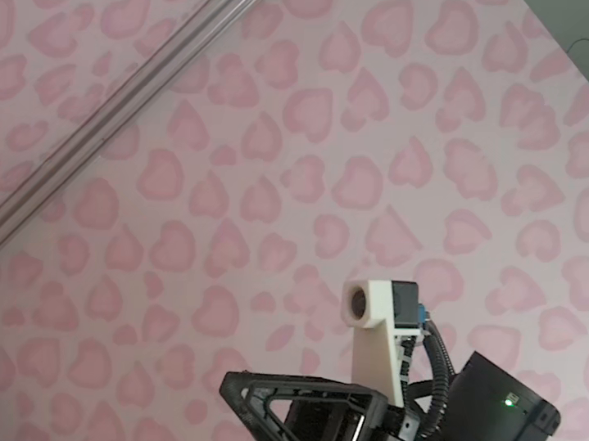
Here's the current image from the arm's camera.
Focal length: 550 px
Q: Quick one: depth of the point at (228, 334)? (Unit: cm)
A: 78.4 centimeters
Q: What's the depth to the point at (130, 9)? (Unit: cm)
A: 70.4 centimeters
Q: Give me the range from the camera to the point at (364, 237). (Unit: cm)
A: 78.2 centimeters
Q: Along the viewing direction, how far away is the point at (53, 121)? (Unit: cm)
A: 74.8 centimeters
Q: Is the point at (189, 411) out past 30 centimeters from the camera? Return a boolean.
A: true
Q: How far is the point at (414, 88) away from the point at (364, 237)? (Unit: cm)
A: 20.2 centimeters
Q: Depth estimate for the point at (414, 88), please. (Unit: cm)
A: 79.8 centimeters
